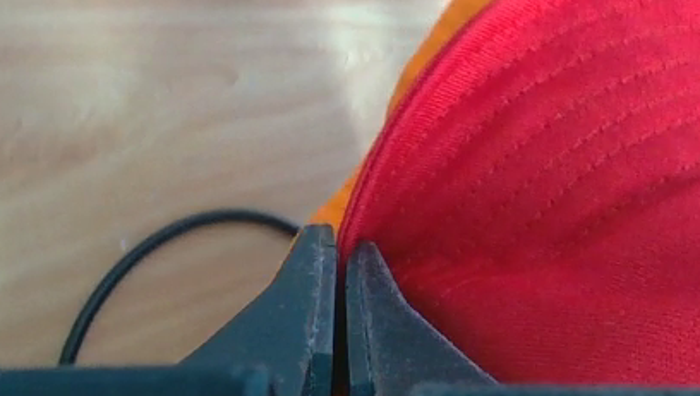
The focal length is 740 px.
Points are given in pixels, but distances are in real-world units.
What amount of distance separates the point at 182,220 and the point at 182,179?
1.5 cm

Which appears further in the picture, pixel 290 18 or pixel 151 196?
pixel 290 18

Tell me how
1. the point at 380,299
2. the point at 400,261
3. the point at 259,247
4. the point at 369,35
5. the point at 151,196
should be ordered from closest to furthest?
the point at 380,299
the point at 400,261
the point at 151,196
the point at 259,247
the point at 369,35

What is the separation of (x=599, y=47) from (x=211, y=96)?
0.555 ft

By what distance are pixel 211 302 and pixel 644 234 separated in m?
0.177

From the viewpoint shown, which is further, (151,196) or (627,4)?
(151,196)

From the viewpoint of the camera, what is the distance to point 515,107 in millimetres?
152

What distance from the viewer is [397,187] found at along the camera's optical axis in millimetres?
145

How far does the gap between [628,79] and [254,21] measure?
0.182 m

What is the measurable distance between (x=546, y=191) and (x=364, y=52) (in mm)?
208

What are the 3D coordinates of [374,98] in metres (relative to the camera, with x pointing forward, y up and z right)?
(0.349, 0.047, 0.012)

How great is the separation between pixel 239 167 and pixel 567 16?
0.168 m

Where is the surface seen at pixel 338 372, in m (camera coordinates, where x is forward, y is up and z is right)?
(0.087, -0.020, -0.001)

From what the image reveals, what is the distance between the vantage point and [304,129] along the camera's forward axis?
31.9cm

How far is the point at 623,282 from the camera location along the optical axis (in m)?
0.148

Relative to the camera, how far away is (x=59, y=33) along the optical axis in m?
0.246

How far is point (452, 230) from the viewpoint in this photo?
0.148m

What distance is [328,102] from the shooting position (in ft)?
1.080

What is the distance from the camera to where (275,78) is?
1.014 ft

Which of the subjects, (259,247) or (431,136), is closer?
(431,136)

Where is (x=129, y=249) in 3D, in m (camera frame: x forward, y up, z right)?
(0.262, -0.018, -0.078)

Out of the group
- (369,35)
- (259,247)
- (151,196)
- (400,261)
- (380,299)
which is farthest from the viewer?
(369,35)

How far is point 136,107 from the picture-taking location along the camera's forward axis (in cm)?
26.5
